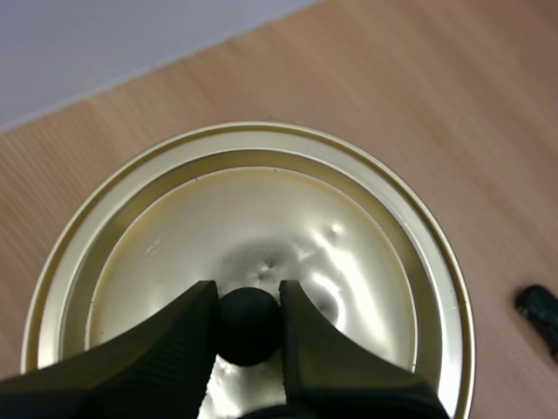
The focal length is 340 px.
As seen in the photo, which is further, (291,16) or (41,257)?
(291,16)

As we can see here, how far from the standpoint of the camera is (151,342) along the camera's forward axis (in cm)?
7.3

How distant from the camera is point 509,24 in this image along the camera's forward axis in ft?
1.25

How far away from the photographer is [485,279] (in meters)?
0.28

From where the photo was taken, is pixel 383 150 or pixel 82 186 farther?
pixel 383 150

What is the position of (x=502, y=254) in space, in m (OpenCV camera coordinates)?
(0.186, 0.039, 0.287)

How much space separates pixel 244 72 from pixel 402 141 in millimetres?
156

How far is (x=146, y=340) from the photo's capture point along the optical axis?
0.243 ft

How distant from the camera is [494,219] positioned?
0.30 metres

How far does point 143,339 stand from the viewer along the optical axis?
0.247 feet

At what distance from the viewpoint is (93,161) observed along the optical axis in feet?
0.85

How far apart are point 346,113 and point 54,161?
24.2cm

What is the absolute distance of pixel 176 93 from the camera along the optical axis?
288 mm

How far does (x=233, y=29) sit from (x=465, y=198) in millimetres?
260

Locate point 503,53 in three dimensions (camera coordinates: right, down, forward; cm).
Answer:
(23.6, -16.8, 36.4)

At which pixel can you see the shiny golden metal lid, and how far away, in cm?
(262,210), 15.9 cm

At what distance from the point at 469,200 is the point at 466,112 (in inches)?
3.69

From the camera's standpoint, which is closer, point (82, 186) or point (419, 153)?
point (82, 186)
